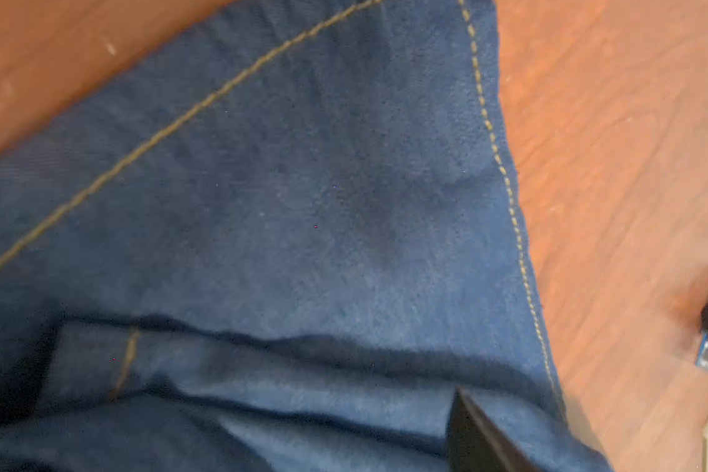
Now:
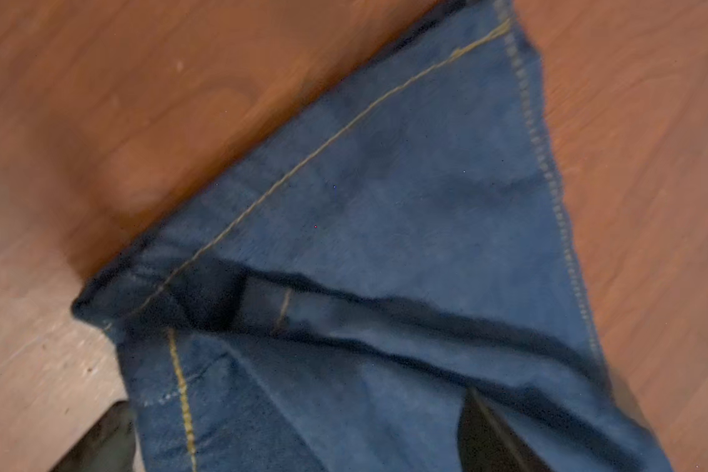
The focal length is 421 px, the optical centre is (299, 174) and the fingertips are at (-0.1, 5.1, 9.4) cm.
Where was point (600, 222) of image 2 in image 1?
[576, 264]
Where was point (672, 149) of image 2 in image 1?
[640, 190]
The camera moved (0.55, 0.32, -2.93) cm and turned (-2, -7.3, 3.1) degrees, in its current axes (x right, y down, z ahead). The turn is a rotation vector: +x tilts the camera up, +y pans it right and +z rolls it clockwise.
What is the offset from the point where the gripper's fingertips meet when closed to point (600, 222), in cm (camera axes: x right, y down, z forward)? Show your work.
In image 1: (576, 264)
Lens distortion: small
Without the rotation = (576, 264) rotated by (2, 7.3, -3.1) degrees = (663, 239)
Parallax in x = 663 - 600 = 63 px
Pixels from centre = 663 - 299 = 364 px
Depth = (focal length · move right - pixels from centre · move ahead) / parallax = (421 · 0.55 - 364 · (-2.93)) / 63 = (231.55 - (-1066.52)) / 63 = 1298.07 / 63 = 20.6 cm
Right of the camera ≈ 14.8 cm
Down from the camera ≈ 2.2 cm
Offset = (right, down, depth) - fingertips = (14.8, 2.2, 20.6) - (-0.1, 5.1, 9.4) = (14.9, -2.9, 11.2) cm
Is that point where the fingertips would close? no
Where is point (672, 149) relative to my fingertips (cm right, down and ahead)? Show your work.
In image 1: (640, 190)
Lens distortion: small
Without the rotation = (640, 190) rotated by (2, 7.3, -3.1) degrees = (740, 154)
Parallax in x = 740 - 672 = 68 px
Pixels from centre = 740 - 299 = 441 px
Depth = (focal length · move right - pixels from centre · move ahead) / parallax = (421 · 0.55 - 441 · (-2.93)) / 68 = (231.55 - (-1292.13)) / 68 = 1523.68 / 68 = 22.4 cm
Right of the camera ≈ 20.0 cm
Down from the camera ≈ -1.3 cm
Offset = (right, down, depth) - fingertips = (20.0, -1.3, 22.4) - (-0.1, 5.1, 9.4) = (20.1, -6.4, 13.0) cm
Is that point where the fingertips would close? no
